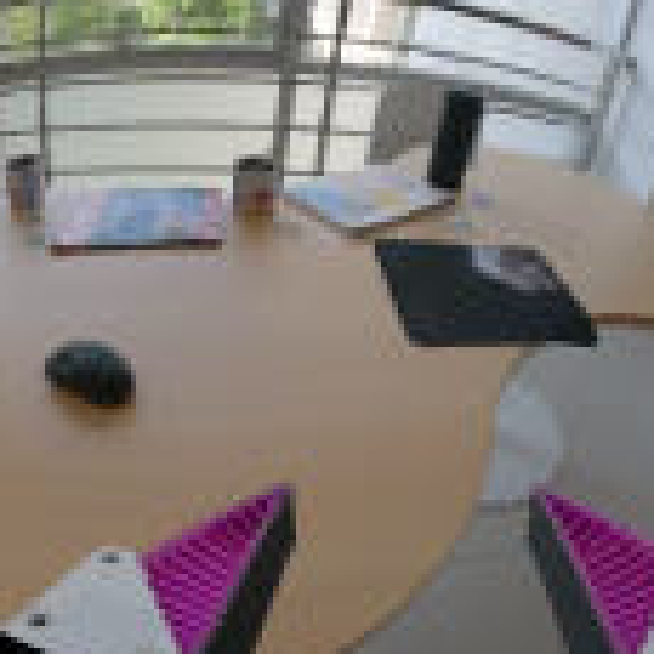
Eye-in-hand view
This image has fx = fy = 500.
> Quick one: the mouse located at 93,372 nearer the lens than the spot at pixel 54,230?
yes
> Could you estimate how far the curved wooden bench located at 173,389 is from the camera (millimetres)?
It's about 493 mm away.
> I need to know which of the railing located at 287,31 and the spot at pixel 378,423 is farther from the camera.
Looks like the railing located at 287,31.
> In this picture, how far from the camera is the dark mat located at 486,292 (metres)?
Somewhere near 0.688 m.
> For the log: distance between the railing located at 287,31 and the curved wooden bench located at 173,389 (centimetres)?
Roughly 179.8 cm.
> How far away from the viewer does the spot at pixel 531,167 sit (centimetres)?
Looks like 120.7 cm.
